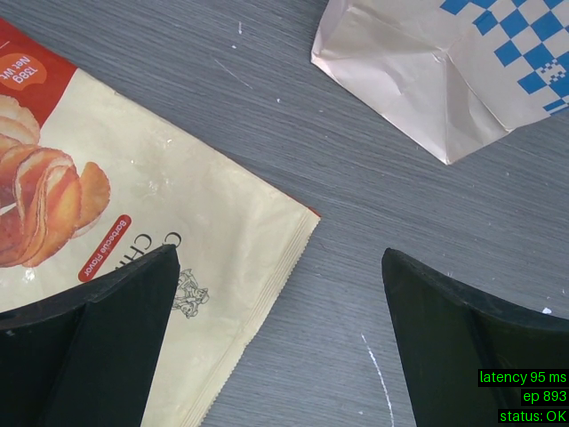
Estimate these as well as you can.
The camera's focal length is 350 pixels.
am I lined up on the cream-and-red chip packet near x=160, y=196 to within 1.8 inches no
